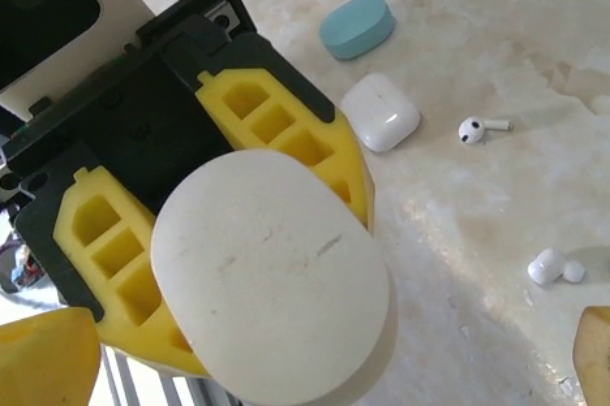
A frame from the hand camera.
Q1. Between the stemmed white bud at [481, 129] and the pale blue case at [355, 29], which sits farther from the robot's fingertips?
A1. the pale blue case

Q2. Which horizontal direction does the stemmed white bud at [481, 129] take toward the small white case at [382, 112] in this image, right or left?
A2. left

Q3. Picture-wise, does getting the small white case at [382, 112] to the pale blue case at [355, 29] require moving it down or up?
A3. up

